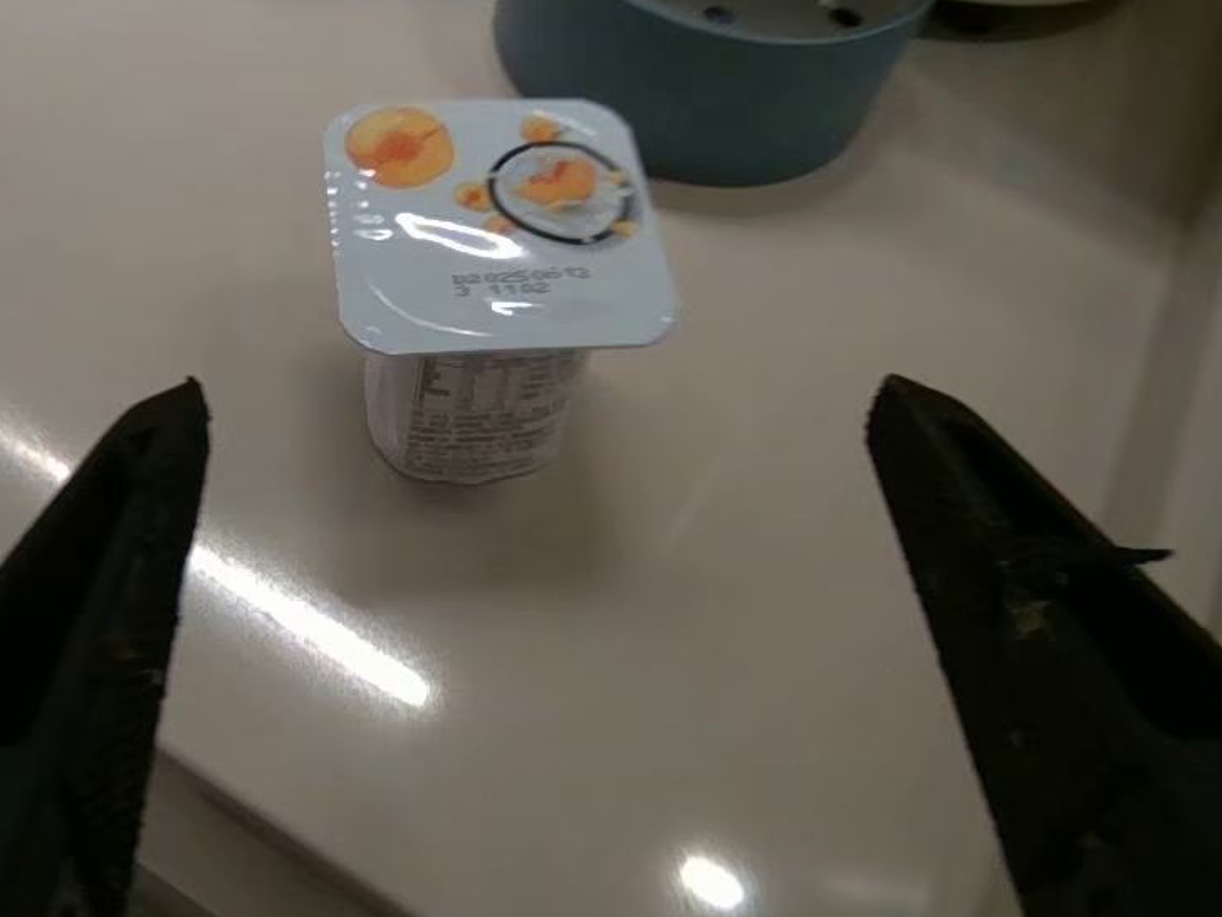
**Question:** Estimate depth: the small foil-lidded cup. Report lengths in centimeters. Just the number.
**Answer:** 21.6

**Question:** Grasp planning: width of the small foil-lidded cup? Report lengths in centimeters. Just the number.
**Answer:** 6.5

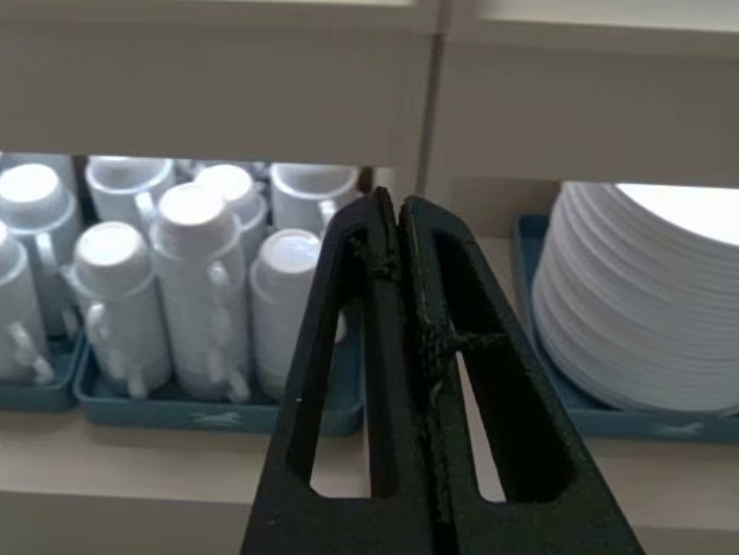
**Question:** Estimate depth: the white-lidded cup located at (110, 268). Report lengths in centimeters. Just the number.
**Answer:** 76.2

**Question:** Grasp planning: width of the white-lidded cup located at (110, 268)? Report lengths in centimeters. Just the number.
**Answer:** 6.8

